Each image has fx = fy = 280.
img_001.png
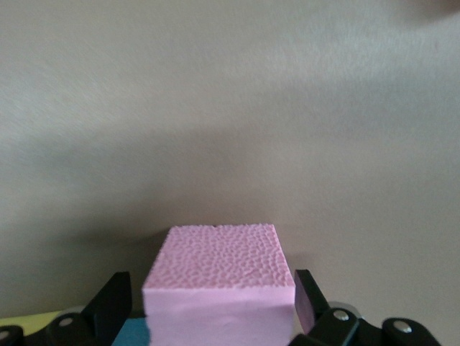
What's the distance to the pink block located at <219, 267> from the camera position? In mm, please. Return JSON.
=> {"value_mm": 121}
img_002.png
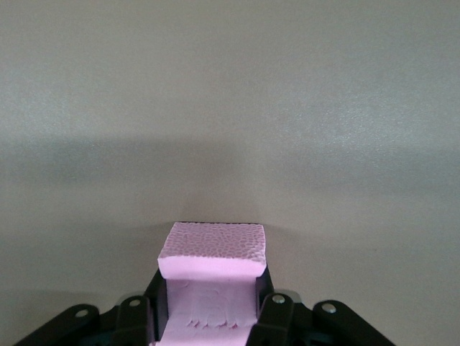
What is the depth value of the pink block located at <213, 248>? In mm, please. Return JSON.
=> {"value_mm": 144}
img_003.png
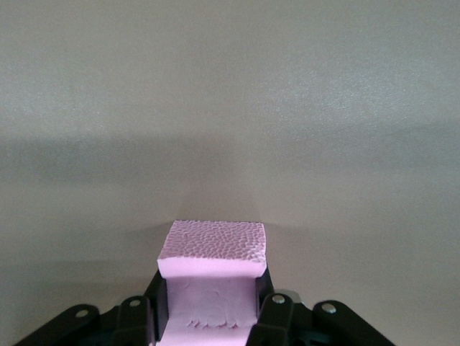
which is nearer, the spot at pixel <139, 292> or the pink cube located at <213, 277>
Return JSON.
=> {"value": "pink cube located at <213, 277>"}
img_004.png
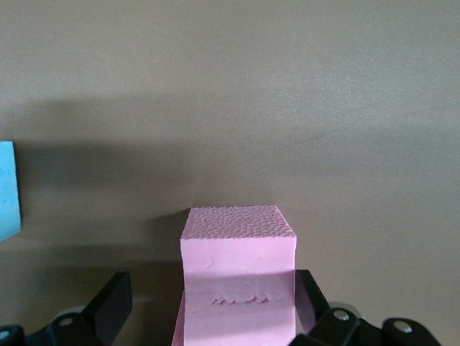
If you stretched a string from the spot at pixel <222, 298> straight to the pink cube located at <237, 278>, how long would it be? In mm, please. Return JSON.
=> {"value_mm": 13}
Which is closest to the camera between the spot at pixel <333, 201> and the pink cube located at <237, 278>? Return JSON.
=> {"value": "pink cube located at <237, 278>"}
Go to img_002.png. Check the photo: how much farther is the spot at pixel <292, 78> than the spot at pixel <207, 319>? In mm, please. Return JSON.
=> {"value_mm": 50}
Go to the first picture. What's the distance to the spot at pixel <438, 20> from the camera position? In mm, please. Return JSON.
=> {"value_mm": 141}
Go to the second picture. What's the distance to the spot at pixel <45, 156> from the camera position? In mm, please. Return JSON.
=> {"value_mm": 192}
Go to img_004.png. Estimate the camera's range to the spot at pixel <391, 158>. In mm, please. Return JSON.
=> {"value_mm": 197}
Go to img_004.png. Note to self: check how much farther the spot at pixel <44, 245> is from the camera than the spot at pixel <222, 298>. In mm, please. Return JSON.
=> {"value_mm": 56}
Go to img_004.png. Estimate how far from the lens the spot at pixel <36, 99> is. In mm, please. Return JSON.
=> {"value_mm": 182}
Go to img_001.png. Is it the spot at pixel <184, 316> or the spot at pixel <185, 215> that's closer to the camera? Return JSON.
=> {"value": "spot at pixel <184, 316>"}
